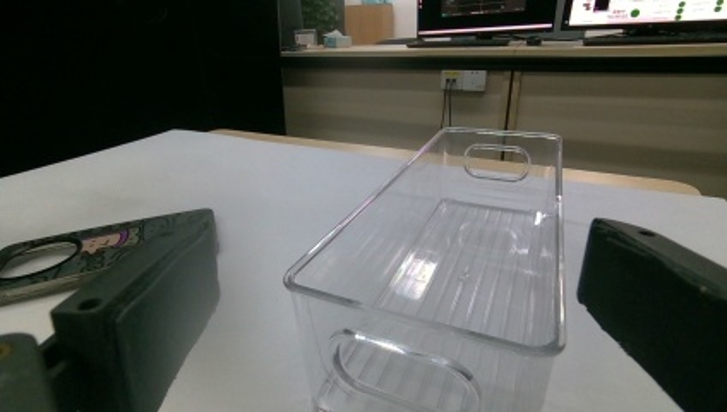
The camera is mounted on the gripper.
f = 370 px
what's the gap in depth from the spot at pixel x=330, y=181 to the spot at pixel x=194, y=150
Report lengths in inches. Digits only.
5.6
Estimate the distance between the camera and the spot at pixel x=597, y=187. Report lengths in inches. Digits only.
15.2
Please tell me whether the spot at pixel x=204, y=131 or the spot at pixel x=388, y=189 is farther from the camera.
spot at pixel x=204, y=131
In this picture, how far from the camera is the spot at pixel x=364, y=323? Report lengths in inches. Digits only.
5.3
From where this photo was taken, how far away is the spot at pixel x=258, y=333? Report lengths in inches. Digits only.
8.7
